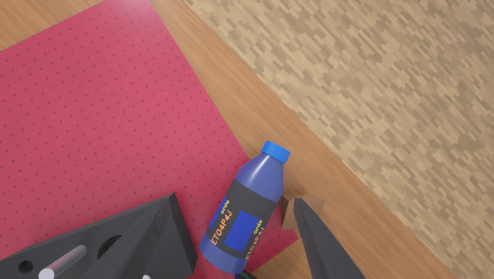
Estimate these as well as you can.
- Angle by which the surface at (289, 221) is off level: 35 degrees
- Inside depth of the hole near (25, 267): 7 millimeters
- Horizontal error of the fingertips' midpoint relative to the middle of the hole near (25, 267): 200 millimeters
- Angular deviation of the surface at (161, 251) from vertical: 90 degrees
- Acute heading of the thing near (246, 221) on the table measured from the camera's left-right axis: 62 degrees
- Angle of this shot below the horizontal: 84 degrees
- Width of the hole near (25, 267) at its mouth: 12 millimeters
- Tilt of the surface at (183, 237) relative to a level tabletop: 89 degrees
